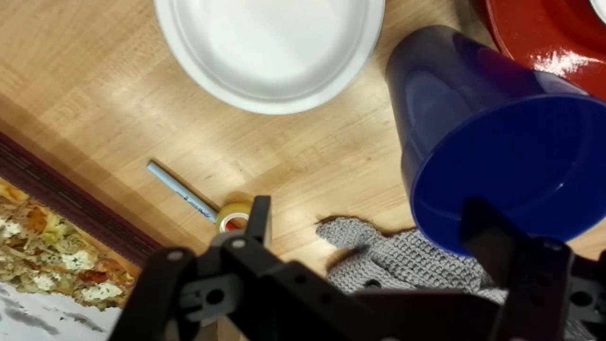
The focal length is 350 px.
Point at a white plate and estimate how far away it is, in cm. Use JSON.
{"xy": [274, 53], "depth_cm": 26.0}
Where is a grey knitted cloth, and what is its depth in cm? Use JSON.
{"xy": [398, 262], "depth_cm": 37.9}
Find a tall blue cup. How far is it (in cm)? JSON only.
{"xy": [502, 127], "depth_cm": 18.7}
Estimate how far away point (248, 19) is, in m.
0.25
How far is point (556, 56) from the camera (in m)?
0.24
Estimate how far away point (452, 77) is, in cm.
16.7
